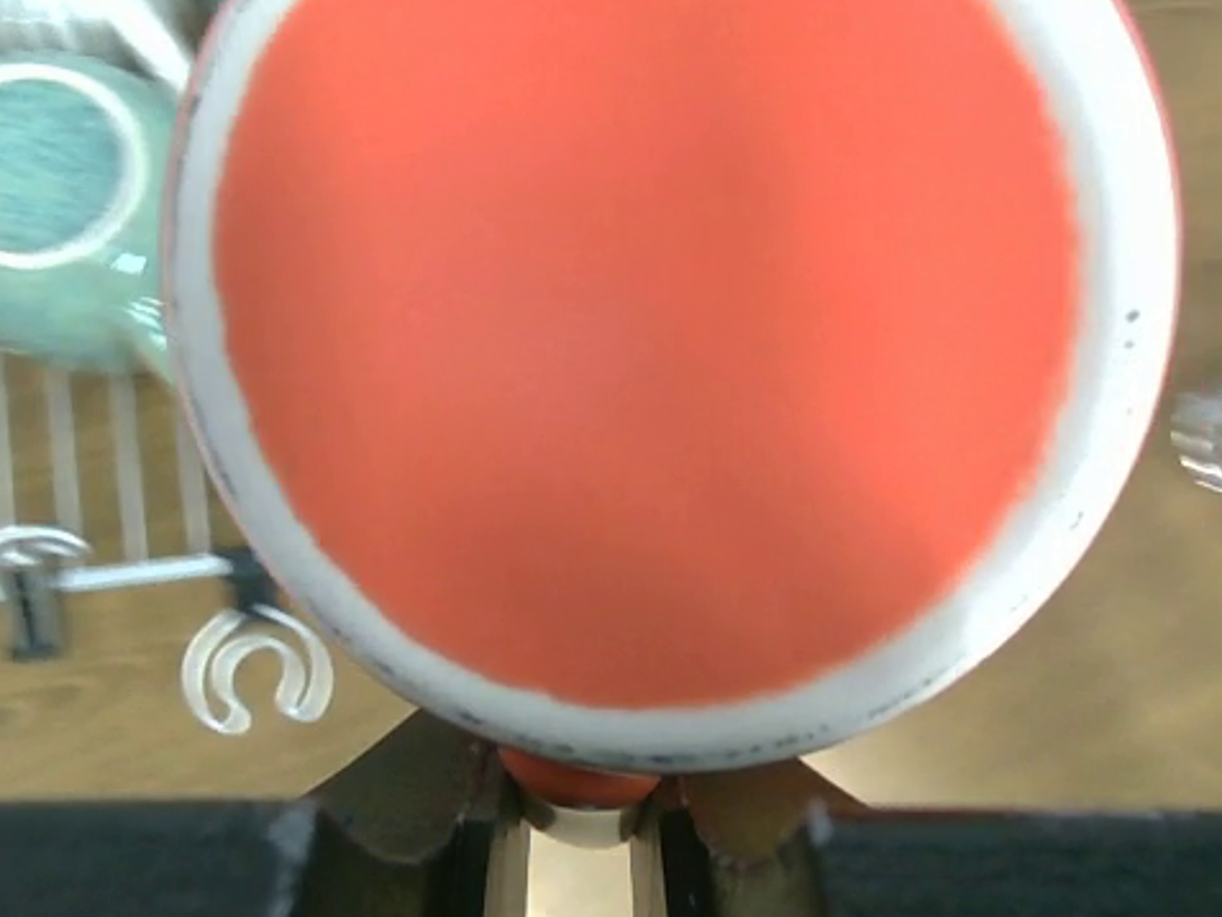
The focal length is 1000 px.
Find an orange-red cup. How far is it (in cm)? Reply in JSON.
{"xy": [664, 300], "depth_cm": 8.3}
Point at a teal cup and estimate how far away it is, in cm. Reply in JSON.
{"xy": [24, 211], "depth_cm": 32.2}
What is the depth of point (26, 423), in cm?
42.0
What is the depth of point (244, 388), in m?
0.083
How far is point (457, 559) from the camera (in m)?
0.082
